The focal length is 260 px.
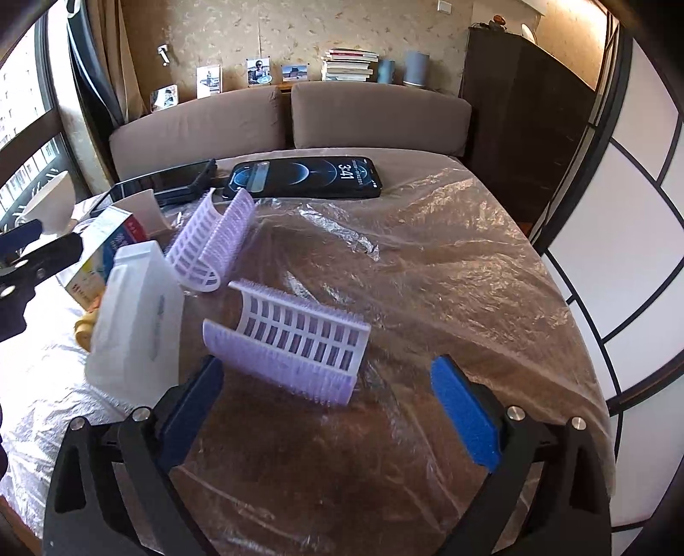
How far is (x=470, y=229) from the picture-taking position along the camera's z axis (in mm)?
199

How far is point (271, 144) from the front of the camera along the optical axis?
3.504ft

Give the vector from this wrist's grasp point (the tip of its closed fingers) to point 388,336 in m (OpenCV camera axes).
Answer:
(0.031, -0.011, 0.011)

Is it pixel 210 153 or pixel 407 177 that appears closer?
pixel 407 177

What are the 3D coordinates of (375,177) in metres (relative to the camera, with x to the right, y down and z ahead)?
(0.043, -0.104, 0.227)

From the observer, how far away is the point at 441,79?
3.527 feet

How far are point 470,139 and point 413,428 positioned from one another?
1.567 meters

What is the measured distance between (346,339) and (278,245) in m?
0.097

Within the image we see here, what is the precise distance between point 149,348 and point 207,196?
0.382 feet

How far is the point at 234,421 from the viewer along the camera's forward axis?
11.2 centimetres

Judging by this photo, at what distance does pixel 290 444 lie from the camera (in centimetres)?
10.6

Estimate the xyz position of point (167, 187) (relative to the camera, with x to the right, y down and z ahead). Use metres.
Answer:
(-0.159, -0.099, 0.209)

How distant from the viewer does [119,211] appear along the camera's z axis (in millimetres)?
147

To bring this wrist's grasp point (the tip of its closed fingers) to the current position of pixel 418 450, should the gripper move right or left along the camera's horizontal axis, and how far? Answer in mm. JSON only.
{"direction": "right", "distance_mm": 41}

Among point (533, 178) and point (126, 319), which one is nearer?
point (126, 319)

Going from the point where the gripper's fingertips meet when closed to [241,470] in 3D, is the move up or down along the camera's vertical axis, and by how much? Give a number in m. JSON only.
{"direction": "down", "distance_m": 0.048}

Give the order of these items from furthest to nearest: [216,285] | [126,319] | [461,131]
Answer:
[461,131]
[216,285]
[126,319]

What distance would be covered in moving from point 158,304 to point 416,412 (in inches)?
5.53

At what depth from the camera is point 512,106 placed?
814 millimetres

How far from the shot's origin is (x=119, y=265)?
0.342 ft

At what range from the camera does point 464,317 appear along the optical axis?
0.484 ft

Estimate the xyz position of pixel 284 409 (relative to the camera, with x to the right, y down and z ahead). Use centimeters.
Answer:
(-2.2, 5.8, 11.7)

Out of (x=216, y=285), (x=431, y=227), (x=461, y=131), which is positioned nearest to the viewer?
(x=216, y=285)

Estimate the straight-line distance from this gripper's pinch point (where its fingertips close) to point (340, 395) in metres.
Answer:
0.029

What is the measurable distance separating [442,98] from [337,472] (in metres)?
1.427

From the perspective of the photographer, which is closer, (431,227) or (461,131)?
(431,227)

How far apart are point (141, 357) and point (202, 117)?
1.242m
